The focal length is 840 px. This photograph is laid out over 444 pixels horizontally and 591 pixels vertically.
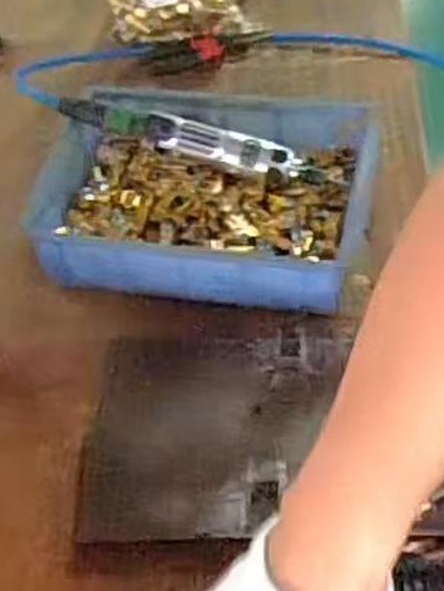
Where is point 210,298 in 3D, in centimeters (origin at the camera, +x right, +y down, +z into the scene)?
(-1.0, 0.2, 76.3)

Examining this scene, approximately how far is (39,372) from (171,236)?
17.3 cm

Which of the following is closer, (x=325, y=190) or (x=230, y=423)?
(x=230, y=423)

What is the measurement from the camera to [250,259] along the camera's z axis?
28.22 inches

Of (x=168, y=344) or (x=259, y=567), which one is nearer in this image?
(x=259, y=567)

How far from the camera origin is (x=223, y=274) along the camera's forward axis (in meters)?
0.731

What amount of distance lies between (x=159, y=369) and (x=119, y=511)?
125 mm

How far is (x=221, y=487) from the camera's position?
25.67 inches

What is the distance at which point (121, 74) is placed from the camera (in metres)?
0.912

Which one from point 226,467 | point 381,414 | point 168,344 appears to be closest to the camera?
point 381,414

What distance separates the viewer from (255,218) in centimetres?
78.0

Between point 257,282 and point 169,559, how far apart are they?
241mm

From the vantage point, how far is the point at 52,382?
0.762 metres

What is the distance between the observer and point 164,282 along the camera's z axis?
0.756 metres

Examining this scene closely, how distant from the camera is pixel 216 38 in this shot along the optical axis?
0.990 m

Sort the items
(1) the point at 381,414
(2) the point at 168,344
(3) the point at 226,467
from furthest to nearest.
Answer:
(2) the point at 168,344
(3) the point at 226,467
(1) the point at 381,414

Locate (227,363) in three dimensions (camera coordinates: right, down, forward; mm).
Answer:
(5, 57, 719)

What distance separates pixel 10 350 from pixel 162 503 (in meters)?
0.241

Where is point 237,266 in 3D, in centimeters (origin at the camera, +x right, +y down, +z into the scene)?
(1.4, -2.5, 72.0)

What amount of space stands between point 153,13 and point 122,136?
21.2 centimetres

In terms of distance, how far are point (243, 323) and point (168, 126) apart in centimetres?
20.1

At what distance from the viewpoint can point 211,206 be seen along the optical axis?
795mm

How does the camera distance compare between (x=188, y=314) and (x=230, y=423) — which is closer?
(x=230, y=423)
